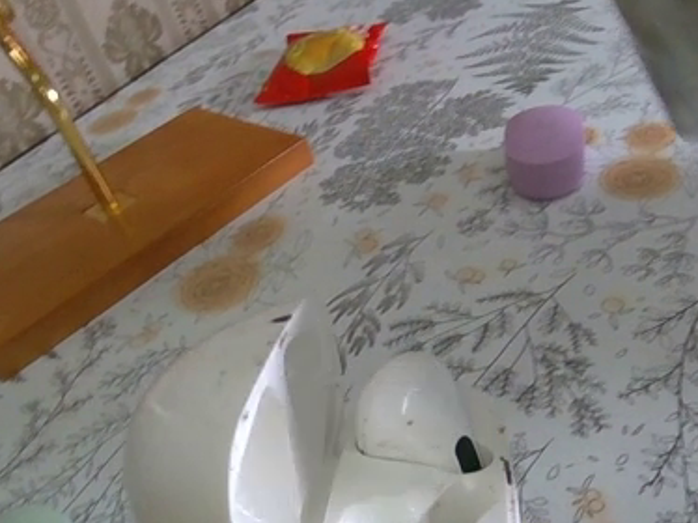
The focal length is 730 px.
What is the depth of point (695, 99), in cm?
11.1
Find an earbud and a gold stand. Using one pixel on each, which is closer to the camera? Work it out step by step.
Earbud: pixel (413, 413), depth ≈ 8.4 cm
Gold stand: pixel (36, 277), depth ≈ 37.8 cm
Comparison: 8.4 < 37.8
Answer: earbud
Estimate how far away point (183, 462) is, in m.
0.062
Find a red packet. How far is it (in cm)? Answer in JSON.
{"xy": [325, 62], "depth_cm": 52.5}
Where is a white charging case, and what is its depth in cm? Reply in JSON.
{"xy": [260, 503], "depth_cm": 6.3}
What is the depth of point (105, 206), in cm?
41.6
